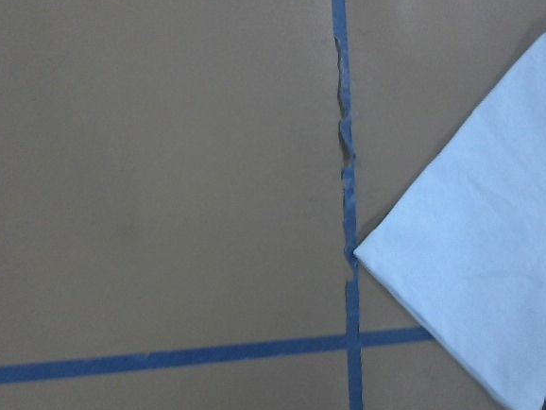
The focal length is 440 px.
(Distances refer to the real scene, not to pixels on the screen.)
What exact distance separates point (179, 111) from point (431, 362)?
24.3 centimetres

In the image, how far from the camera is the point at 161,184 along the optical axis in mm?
275

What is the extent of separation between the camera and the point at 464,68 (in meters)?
0.331

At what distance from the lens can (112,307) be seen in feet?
0.866

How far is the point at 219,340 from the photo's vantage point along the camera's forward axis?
0.277 metres

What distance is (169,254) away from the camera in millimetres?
274

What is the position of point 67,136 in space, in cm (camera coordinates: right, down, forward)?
(-12.5, -4.2, 26.4)

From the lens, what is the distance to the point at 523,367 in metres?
0.322

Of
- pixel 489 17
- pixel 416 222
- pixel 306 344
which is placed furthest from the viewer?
pixel 489 17

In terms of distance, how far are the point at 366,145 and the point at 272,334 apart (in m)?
0.144

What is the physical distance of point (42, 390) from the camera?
0.253 metres

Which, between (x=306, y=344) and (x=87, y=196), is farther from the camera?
(x=306, y=344)

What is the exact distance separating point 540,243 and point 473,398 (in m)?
0.125

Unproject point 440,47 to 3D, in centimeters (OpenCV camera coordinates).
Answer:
(12.4, -11.6, 32.7)

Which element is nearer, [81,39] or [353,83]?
[81,39]

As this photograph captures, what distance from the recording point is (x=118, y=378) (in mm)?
262

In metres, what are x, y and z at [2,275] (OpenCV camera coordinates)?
(-0.157, 0.041, 0.251)

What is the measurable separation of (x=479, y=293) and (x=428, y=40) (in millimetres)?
188

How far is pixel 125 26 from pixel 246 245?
0.159 metres

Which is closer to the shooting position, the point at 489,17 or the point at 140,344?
the point at 140,344

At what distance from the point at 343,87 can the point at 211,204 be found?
123 mm

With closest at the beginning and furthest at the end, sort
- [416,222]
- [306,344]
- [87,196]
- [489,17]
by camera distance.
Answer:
1. [87,196]
2. [306,344]
3. [416,222]
4. [489,17]

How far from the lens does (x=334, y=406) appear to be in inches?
11.48
